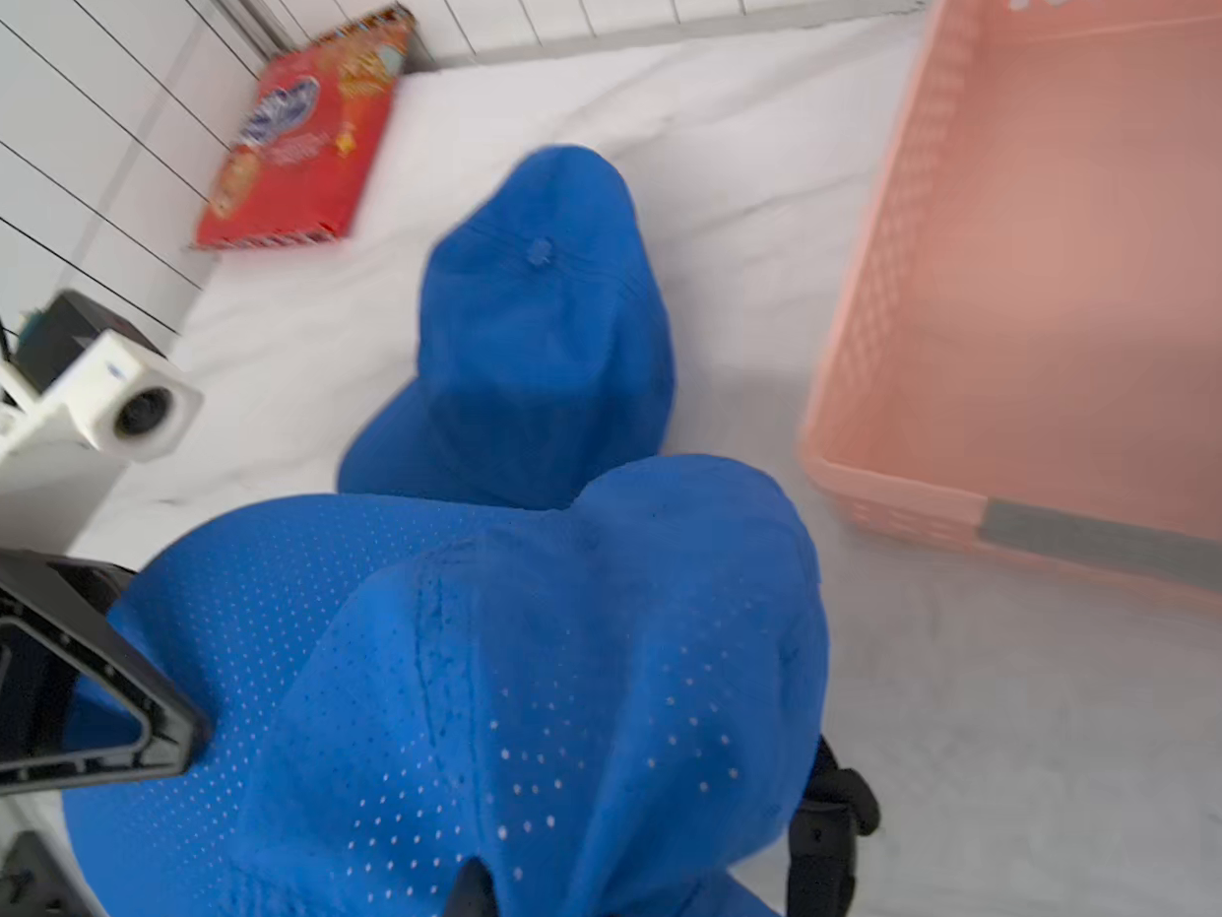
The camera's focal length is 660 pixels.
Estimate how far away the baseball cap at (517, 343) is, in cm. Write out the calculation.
Actual size ≈ 15.1 cm
Edge pixels: (419, 301), (670, 409)
Size in pixels = √((670 - 419)² + (409 - 301)²) = 273 px
Depth = focal length · actual size / size in pixels = 660 · 15.1 / 273 = 36.5 cm
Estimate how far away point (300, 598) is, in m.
0.191
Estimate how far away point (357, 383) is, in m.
0.535
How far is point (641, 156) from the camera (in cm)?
46.5
